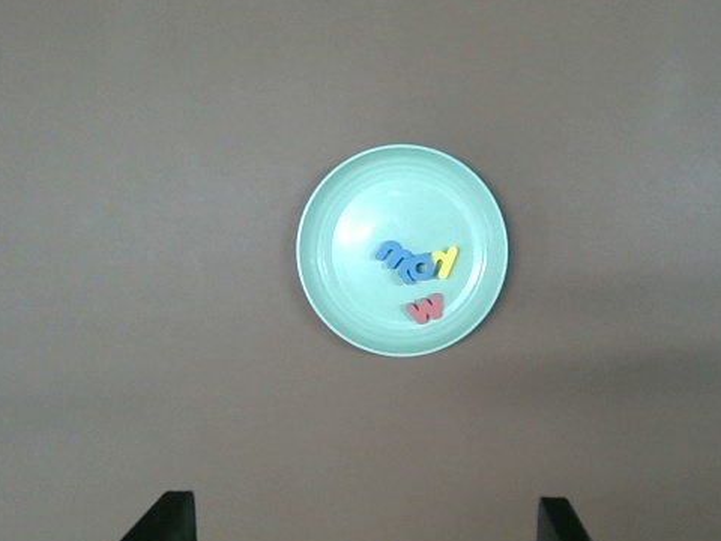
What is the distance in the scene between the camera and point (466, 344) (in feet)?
1.88

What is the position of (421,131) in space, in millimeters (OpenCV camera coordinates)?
(60, -134, 571)

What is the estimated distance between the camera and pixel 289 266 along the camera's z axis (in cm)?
58.8

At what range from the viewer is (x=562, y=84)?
0.56 meters

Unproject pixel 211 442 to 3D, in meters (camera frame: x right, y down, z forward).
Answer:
(-0.153, 0.178, 0.603)

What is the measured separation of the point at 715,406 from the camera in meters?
0.55

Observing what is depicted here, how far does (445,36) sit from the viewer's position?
565 mm

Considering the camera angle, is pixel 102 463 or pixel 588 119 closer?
pixel 588 119

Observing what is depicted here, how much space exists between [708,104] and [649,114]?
0.06m

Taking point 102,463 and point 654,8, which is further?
point 102,463

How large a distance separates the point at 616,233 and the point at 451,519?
33.4 centimetres

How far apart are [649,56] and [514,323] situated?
0.941 feet

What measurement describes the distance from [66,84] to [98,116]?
1.69 inches

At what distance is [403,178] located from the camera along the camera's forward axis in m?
0.57

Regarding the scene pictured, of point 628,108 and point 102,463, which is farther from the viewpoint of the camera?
point 102,463

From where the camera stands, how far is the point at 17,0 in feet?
1.98

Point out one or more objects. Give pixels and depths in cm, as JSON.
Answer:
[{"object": "green plate", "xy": [356, 194], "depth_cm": 57.2}]

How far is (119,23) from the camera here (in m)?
0.60
